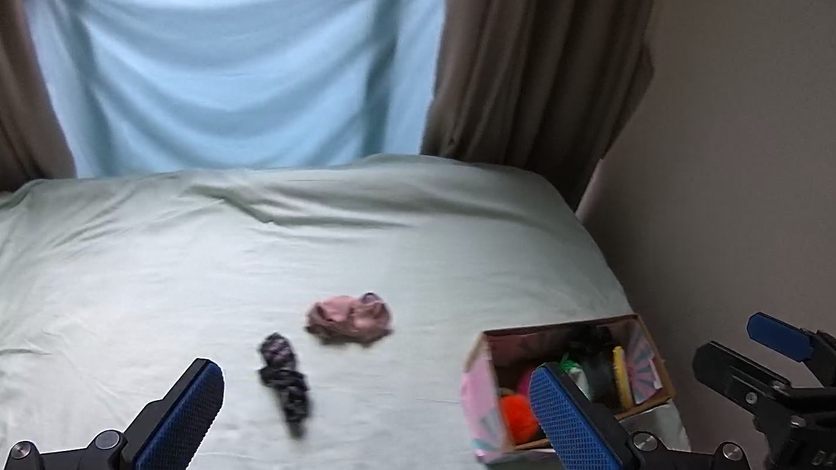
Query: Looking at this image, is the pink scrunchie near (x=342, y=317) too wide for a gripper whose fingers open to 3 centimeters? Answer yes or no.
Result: yes
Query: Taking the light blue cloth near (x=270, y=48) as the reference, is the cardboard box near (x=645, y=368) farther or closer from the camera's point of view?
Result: closer
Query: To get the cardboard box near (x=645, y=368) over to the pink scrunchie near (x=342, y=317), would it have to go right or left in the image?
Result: left
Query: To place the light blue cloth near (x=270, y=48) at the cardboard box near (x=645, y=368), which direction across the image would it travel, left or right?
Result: right
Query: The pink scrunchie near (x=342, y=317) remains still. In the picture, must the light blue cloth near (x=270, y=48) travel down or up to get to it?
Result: down
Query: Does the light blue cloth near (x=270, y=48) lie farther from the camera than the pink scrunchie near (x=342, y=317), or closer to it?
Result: farther
